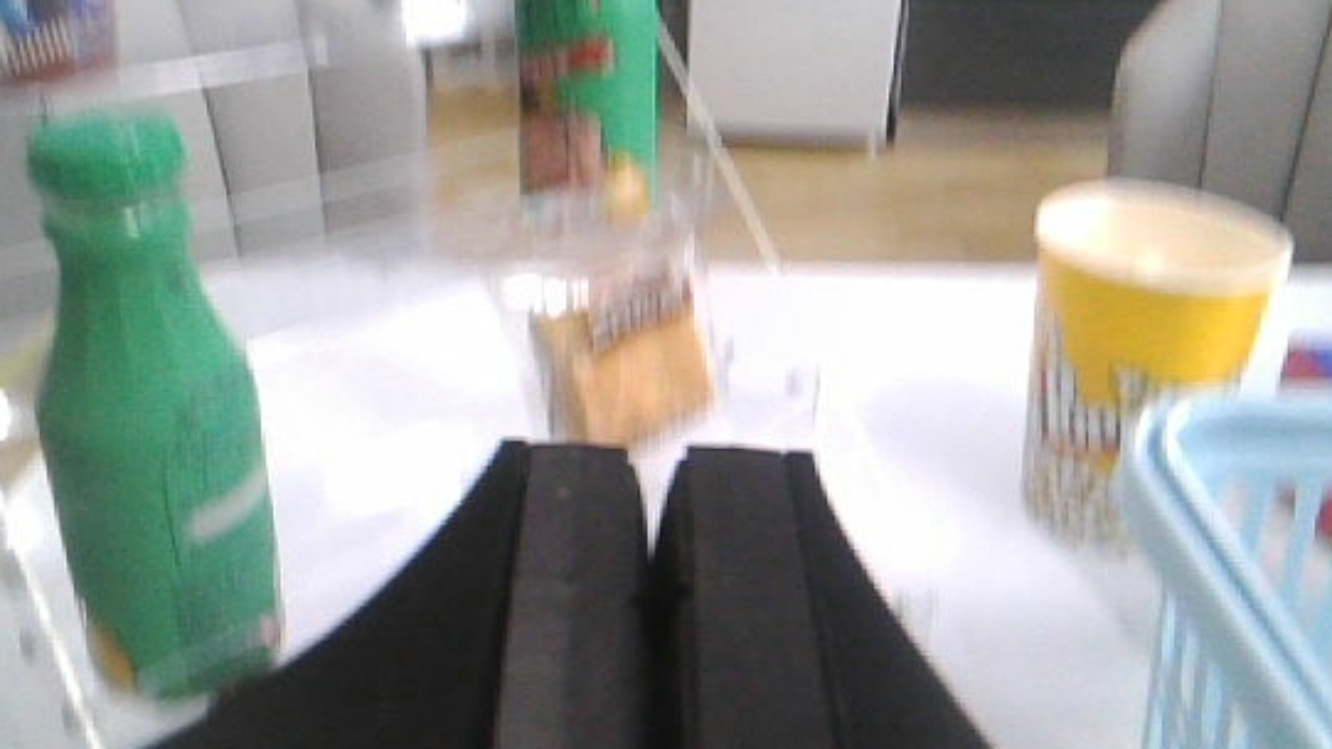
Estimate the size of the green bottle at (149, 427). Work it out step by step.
Actual size ≈ 19.0 cm
Opposite edges: (105, 117), (188, 693)
Size in pixels = √((188 − 105)² + (693 − 117)²) = 582 px
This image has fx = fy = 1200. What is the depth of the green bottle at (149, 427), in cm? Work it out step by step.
Depth = focal length × actual size ÷ size in pixels = 1200 × 19.0 ÷ 582 = 39.2 cm
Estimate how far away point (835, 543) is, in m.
0.099
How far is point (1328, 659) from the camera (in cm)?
47.8
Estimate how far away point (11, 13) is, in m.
0.440
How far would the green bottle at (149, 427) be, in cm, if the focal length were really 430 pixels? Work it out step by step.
Depth = focal length × actual size ÷ size in pixels = 430 × 19.0 ÷ 582 = 14.0 cm
